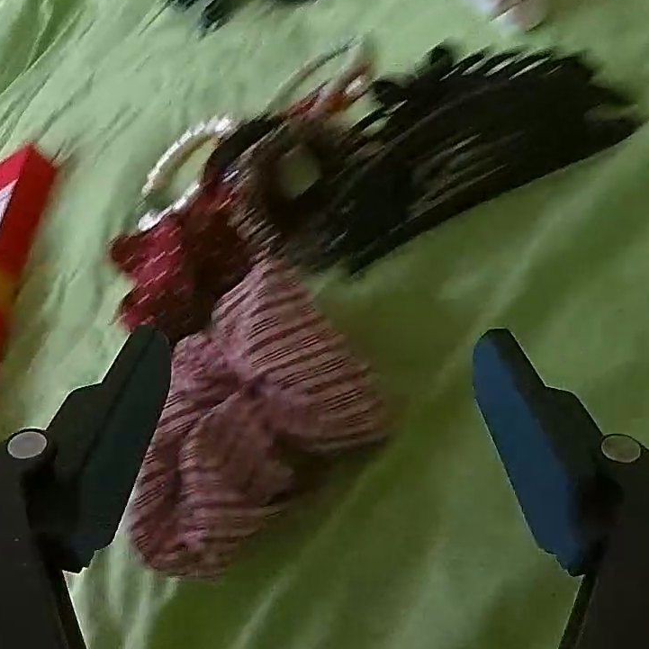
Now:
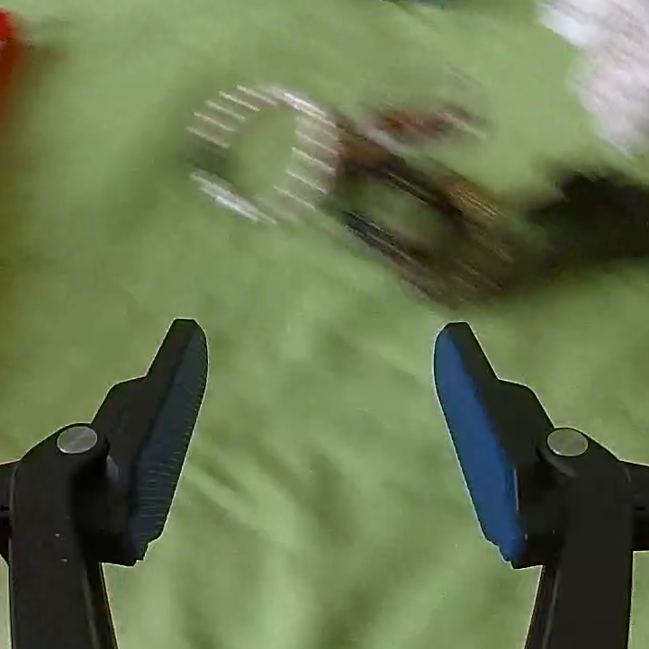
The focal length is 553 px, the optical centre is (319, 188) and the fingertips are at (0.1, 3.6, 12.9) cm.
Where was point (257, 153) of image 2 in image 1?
[182, 183]
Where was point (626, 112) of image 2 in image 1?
out of view
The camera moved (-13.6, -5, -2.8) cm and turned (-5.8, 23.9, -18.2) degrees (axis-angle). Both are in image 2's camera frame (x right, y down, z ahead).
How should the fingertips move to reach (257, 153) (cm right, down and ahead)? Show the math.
In image 1: (182, 183)
Lens distortion: small
Without the rotation = (182, 183) rotated by (5.8, -23.9, 18.2) degrees = (-87, 24)
Shift in x = -87 - 257 = -344 px
Pixels from centre = -87 - 319 = -406 px
Depth = (focal length * move right - pixels from centre * move ahead) / shift = (553 * (-13.6) - (-406) * (-2.8)) / (-344) = (-7520.8 - 1136.8) / (-344) = -8657.6 / (-344) = 25.2 cm
Right of the camera = (x - centre x) * depth / focal length = (257 - 319) * 25.2 / 553 = -2.8 cm
Down from the camera = (y - centre y) * depth / focal length = (153 - 188) * 25.2 / 553 = -1.6 cm
From the fingertips = (right, down, depth) - fingertips = (-2.8, -1.6, 25.2) - (0.1, 3.6, 12.9) = (-2.9, -5.2, 12.3) cm
Between the fingers? no
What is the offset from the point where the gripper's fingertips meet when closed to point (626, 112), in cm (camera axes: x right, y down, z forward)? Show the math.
In image 1: out of view, so can't triangulate
Depth by eye ≈ 21.7 cm
Right of the camera ≈ 13.7 cm
Down from the camera ≈ -3.4 cm
From the fingertips = (right, down, depth) - fingertips = (13.7, -3.4, 21.7) - (0.1, 3.6, 12.9) = (13.6, -7.0, 8.8) cm
Between the fingers? no
